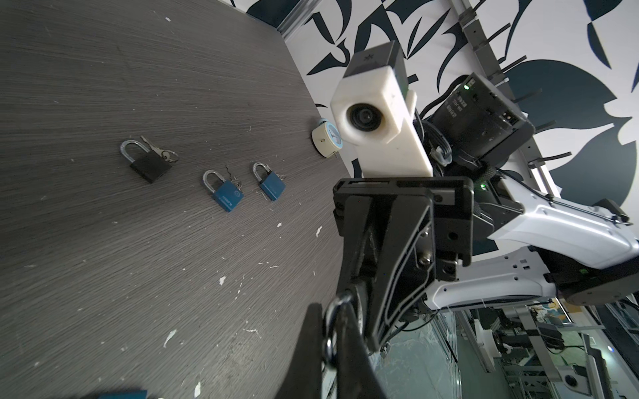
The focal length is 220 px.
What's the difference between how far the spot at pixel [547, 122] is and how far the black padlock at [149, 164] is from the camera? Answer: approx. 261 mm
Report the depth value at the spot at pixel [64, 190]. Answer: approx. 214 mm
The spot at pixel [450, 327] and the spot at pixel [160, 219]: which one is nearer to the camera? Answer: the spot at pixel [160, 219]
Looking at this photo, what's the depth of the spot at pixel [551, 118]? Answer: approx. 536 mm
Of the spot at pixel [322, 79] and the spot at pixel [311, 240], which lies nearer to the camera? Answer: the spot at pixel [311, 240]
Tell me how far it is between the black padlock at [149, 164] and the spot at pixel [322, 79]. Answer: approx. 622 mm
